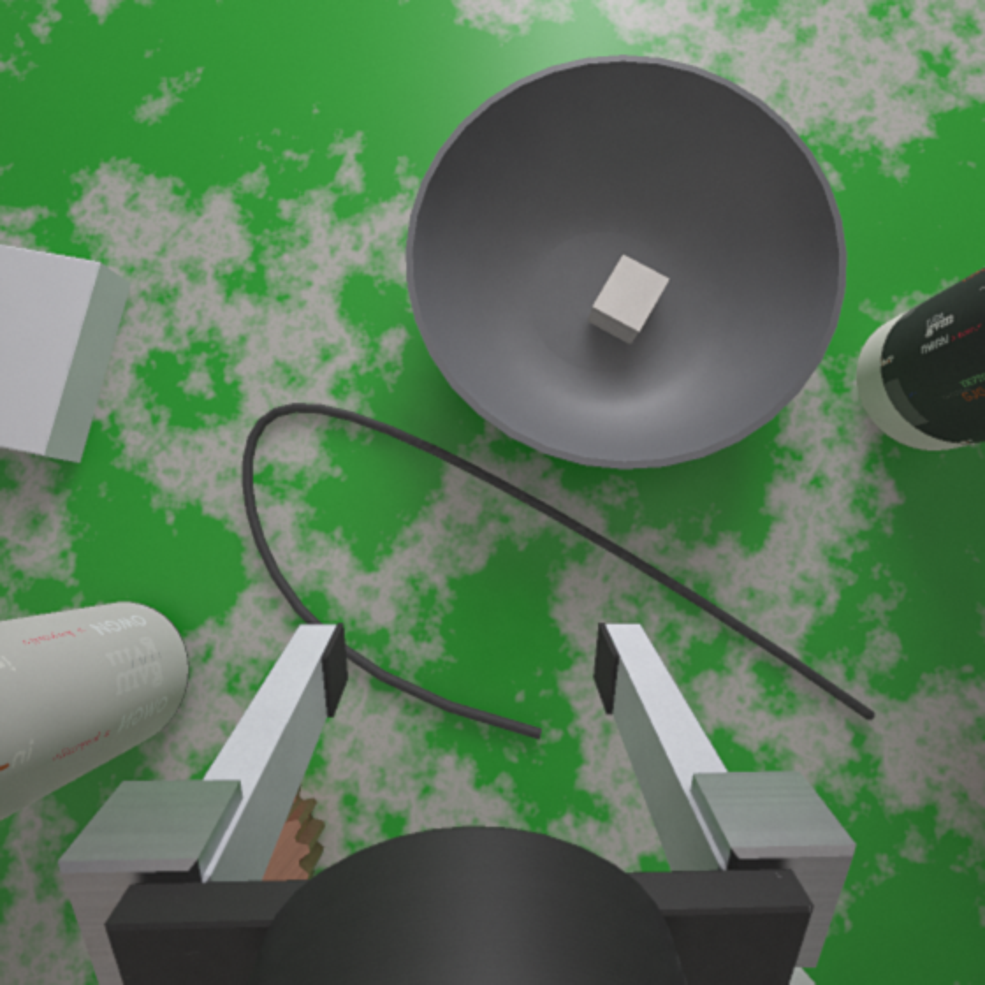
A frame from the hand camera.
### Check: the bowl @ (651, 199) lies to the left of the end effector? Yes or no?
no

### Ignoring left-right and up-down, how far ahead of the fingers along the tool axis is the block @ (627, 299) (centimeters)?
11.1

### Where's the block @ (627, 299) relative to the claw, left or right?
right

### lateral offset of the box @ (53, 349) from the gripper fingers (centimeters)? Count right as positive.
-19.7

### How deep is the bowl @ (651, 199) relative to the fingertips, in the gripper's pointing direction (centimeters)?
14.3

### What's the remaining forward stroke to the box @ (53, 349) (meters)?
0.117

